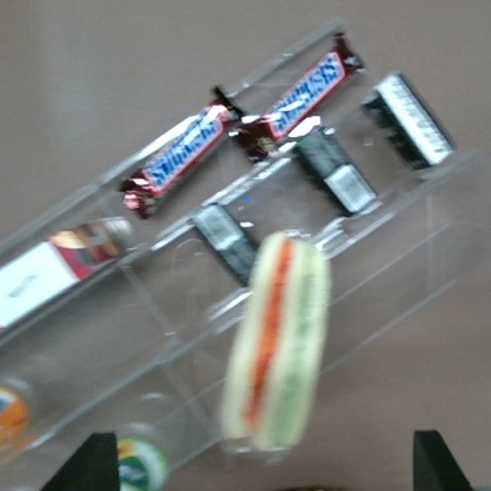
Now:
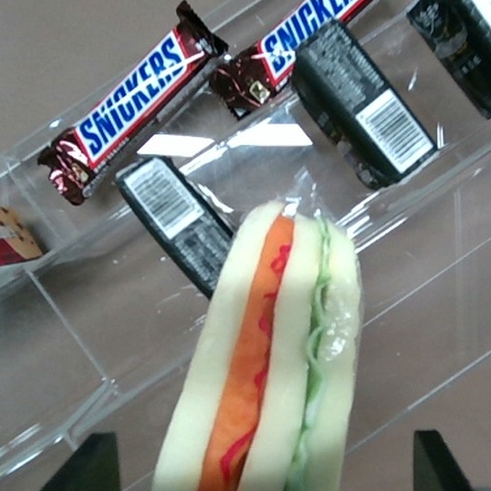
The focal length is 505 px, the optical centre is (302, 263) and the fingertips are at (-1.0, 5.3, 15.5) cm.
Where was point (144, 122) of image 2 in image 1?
[191, 165]
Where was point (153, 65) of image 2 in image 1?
[195, 128]
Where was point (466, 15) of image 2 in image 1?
[395, 119]
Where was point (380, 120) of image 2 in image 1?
[342, 183]
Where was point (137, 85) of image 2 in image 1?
[185, 141]
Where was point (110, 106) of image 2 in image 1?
[167, 155]
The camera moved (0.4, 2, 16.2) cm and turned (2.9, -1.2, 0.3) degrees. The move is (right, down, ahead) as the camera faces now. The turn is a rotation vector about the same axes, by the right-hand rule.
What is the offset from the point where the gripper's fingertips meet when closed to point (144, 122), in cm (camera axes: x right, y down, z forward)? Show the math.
Same point in image 1: (191, 165)
Lens distortion: small
Without the rotation = (191, 165) rotated by (-2.9, 1.2, -0.3) degrees = (202, 192)
Parallax in y = 192 - 122 = 70 px
Pixels from centre = 192 - 263 = -71 px
Depth = (focal length · move down - pixels from centre · move ahead) / parallax = (505 · 2 - (-71) · 16.2) / 70 = (1010 - (-1150.2)) / 70 = 2160.2 / 70 = 30.9 cm
Right of the camera = (x - centre x) · depth / focal length = (144 - 302) · 30.9 / 505 = -9.7 cm
Down from the camera = (y - centre y) · depth / focal length = (122 - 263) · 30.9 / 505 = -8.6 cm
From the fingertips = (right, down, depth) - fingertips = (-9.7, -8.6, 30.9) - (-1.0, 5.3, 15.5) = (-8.7, -13.9, 15.4) cm
Between the fingers? no
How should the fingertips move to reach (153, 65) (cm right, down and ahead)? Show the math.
Same point in image 1: (195, 128)
Lens distortion: small
Without the rotation = (195, 128) rotated by (-2.9, 1.2, -0.3) degrees = (207, 156)
Parallax in y = 156 - 65 = 91 px
Pixels from centre = 156 - 263 = -107 px
Depth = (focal length · move down - pixels from centre · move ahead) / parallax = (505 · 2 - (-107) · 16.2) / 91 = (1010 - (-1733.4)) / 91 = 2743.4 / 91 = 30.1 cm
Right of the camera = (x - centre x) · depth / focal length = (153 - 302) · 30.1 / 505 = -8.9 cm
Down from the camera = (y - centre y) · depth / focal length = (65 - 263) · 30.1 / 505 = -11.8 cm
From the fingertips = (right, down, depth) - fingertips = (-8.9, -11.8, 30.1) - (-1.0, 5.3, 15.5) = (-7.9, -17.1, 14.6) cm
Between the fingers? no
